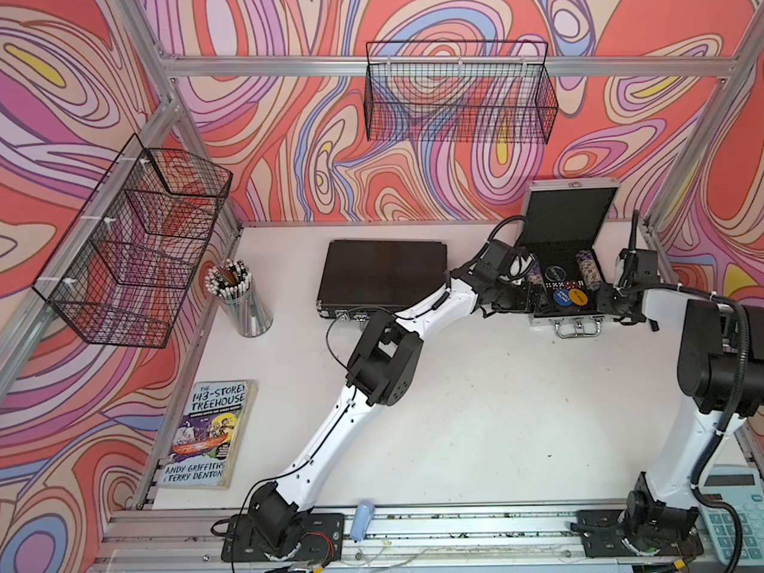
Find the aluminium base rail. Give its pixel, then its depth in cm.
(529, 546), 74.2 cm
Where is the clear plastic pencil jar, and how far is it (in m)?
(228, 279), 0.911 m
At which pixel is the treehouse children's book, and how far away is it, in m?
(211, 432), 0.834 m
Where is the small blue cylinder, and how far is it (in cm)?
(365, 511), 74.1 cm
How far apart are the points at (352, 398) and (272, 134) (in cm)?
68.6
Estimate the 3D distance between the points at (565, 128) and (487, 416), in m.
0.68
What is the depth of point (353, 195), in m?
1.19
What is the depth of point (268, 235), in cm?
125.4
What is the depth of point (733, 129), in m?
0.96
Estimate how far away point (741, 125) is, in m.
0.95
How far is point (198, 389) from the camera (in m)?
0.90
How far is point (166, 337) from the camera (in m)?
0.68
